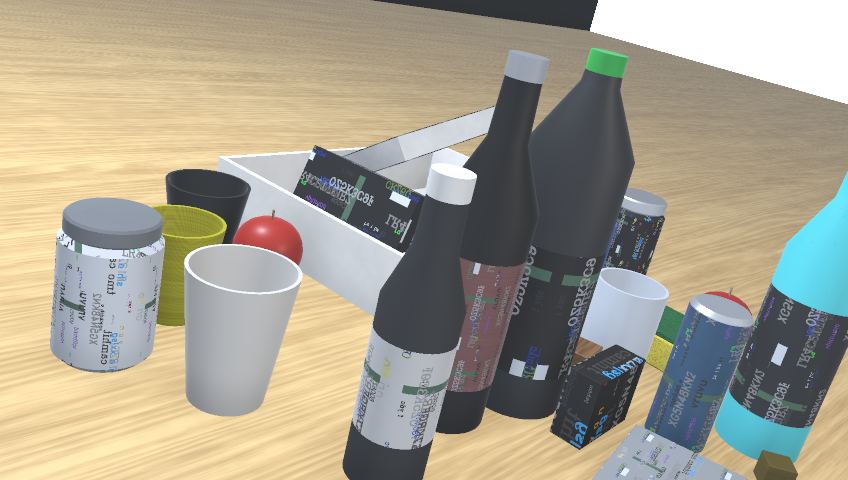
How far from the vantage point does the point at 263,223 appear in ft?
2.668

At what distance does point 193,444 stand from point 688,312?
1.336ft

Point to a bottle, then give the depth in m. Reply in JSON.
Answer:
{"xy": [413, 340], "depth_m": 0.521}

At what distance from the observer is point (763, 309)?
0.712 metres

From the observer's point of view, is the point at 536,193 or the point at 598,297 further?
the point at 598,297

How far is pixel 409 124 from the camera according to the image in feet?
5.507

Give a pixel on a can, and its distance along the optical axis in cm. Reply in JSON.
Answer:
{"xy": [699, 370], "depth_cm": 66.9}

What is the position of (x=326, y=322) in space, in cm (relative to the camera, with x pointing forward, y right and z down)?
(78.5, -9.5, 8.0)

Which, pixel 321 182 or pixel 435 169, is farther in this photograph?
pixel 321 182

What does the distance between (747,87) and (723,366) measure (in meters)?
3.976

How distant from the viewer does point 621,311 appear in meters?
0.786

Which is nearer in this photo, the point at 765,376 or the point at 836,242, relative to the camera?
the point at 836,242

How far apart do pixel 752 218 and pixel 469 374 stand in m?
1.115

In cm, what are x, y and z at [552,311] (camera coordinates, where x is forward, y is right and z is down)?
(66.1, 10.5, 5.8)

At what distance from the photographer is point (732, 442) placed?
0.730 m

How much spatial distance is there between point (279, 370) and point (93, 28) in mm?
1509

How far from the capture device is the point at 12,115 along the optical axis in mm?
1168

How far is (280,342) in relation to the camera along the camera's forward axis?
24.05 inches

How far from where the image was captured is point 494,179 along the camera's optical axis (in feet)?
1.932
